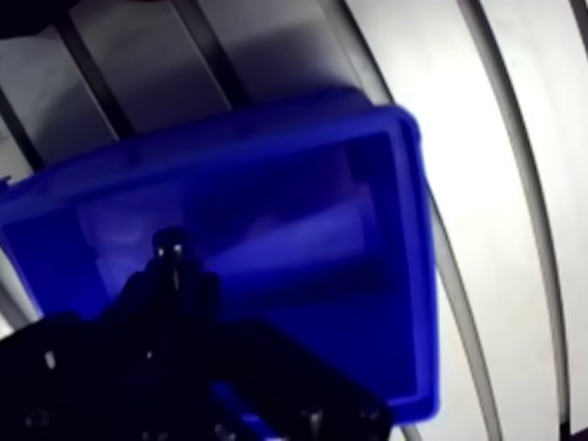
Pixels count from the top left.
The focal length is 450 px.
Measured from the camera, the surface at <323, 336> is eighteen centimetres away.
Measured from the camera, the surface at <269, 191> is nineteen centimetres away.
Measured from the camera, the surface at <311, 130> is ten centimetres away.
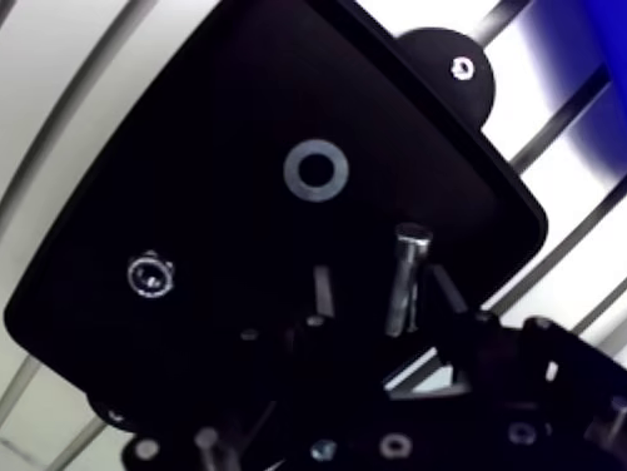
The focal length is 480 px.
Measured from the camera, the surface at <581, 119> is eighteen centimetres away.
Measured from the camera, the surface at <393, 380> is twenty-three centimetres away.
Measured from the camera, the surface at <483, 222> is eighteen centimetres away.
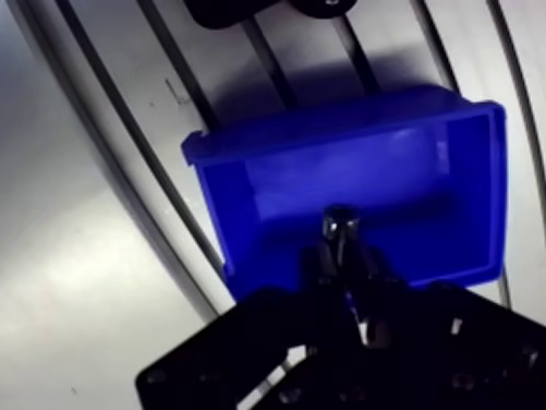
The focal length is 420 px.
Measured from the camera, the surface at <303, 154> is twenty-seven centimetres away.
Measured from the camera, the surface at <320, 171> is twenty-seven centimetres away.
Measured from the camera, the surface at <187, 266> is thirty-one centimetres away.
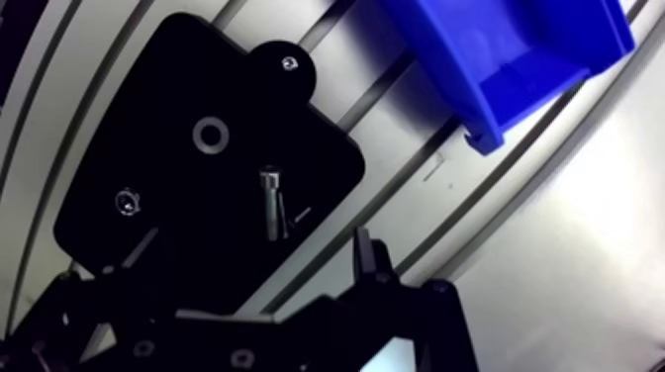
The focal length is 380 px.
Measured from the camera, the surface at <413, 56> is twenty-two centimetres away.
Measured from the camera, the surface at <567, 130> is twenty-three centimetres away.
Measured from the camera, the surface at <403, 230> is twenty-six centimetres away.
